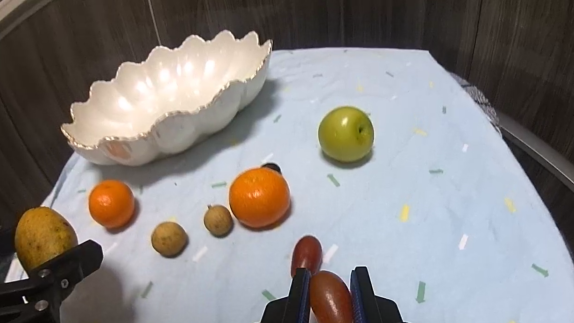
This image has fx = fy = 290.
Moving straight from the camera at a steady speed, which of the small reddish-brown oval fruit located at (329, 295) or the round green apple would be reached later?
(A) the small reddish-brown oval fruit
(B) the round green apple

B

If depth is the z coordinate along the optical axis, pointing away from the lens, is the depth of the small reddish-brown oval fruit located at (329, 295) lower than that of the round green apple?
(A) yes
(B) no

A

